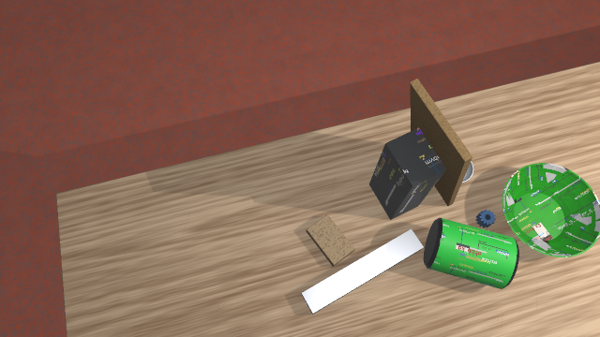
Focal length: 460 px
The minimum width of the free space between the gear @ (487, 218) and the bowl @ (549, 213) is 1.6cm.
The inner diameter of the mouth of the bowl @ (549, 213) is 13.9cm.
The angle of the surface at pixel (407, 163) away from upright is 90 deg.
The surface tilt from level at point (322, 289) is 0 deg.
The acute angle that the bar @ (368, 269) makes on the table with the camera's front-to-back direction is 60 deg.
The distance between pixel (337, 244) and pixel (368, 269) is 5.6cm.
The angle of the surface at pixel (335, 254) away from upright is 90 deg.
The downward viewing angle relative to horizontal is 67 deg.
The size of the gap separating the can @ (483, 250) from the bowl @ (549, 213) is 0.9cm.
